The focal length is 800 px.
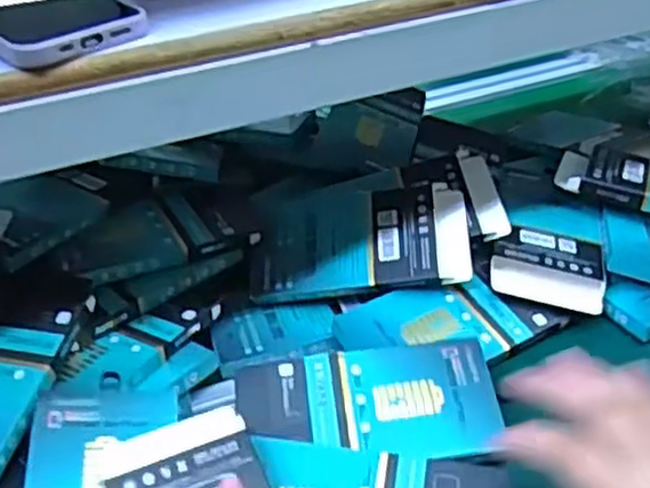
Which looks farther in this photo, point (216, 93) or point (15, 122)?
point (216, 93)

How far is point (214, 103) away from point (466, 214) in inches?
8.56

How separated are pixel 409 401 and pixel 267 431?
85mm

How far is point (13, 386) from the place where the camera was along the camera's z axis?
1.498 feet

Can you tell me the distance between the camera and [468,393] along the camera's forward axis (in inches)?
18.66

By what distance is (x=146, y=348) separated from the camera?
504 mm

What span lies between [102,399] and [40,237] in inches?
5.09

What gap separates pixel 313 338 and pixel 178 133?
0.588 feet

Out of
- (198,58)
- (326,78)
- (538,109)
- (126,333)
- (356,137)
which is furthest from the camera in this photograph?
(538,109)

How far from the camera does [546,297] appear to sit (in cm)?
54.4

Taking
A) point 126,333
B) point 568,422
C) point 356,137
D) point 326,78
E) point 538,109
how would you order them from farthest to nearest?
point 538,109
point 356,137
point 126,333
point 326,78
point 568,422

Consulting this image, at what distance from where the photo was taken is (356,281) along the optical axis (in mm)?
550

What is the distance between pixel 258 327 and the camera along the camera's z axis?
1.814 feet

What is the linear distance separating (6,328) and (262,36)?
0.779 ft

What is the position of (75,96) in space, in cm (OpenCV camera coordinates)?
(-12.3, -7.3, 39.4)

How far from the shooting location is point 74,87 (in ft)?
1.297

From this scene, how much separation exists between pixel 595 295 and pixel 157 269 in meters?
0.299

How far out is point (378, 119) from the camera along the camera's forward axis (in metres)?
0.677

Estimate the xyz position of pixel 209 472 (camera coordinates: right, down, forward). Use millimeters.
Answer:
(-60, 118, 416)

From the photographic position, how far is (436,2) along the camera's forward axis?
453 millimetres

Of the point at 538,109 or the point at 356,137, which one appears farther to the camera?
the point at 538,109

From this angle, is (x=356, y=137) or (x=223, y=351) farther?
(x=356, y=137)

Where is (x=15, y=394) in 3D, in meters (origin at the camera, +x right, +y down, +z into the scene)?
(-0.175, 0.085, 0.453)
